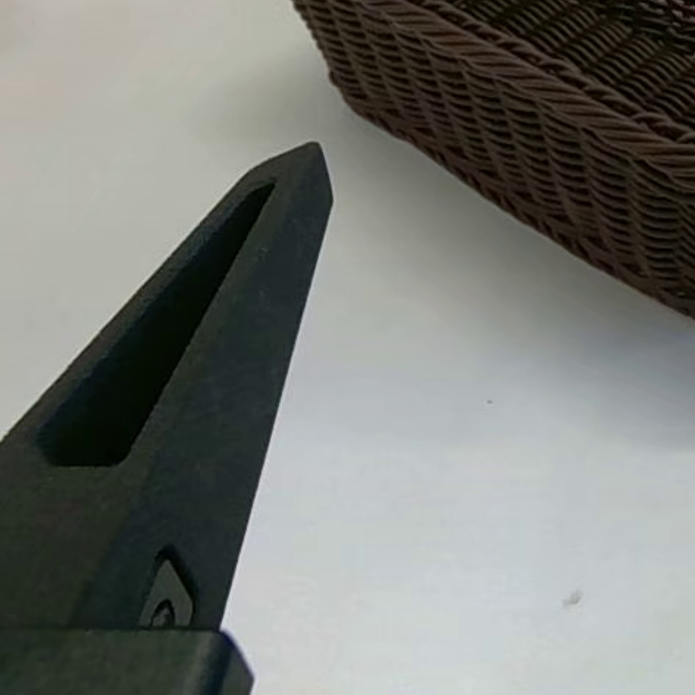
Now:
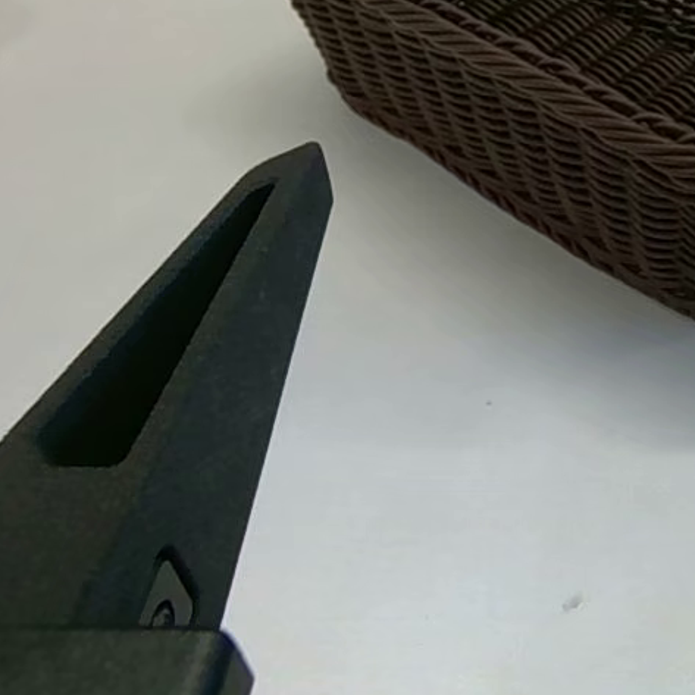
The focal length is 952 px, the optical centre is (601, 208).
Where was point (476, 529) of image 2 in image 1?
[477, 527]
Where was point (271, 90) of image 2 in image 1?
[272, 91]
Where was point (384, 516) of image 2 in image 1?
[385, 514]
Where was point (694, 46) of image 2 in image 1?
[693, 48]
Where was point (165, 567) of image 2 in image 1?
on the gripper
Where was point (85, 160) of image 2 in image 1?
[88, 161]
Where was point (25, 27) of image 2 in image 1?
[28, 28]
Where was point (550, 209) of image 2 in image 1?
[550, 209]
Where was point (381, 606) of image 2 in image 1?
[383, 602]
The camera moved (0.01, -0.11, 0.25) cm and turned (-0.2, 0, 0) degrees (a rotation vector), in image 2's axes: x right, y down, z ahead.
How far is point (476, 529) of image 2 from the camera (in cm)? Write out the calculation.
Same point in image 1: (477, 527)
Lens distortion: small
Corrected for the turn = (477, 527) rotated by (0.2, 0, 0) degrees = (477, 523)
Parallax in y = 523 - 529 = -6 px, too small to triangulate
Estimated depth ~ 32.9 cm
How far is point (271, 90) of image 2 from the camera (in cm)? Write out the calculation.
Same point in image 1: (272, 91)
Lens distortion: small
Corrected for the turn = (272, 91) rotated by (0.2, 0, 0) degrees = (272, 88)
Parallax in y = 88 - 90 = -2 px, too small to triangulate
Estimated depth ~ 53.4 cm
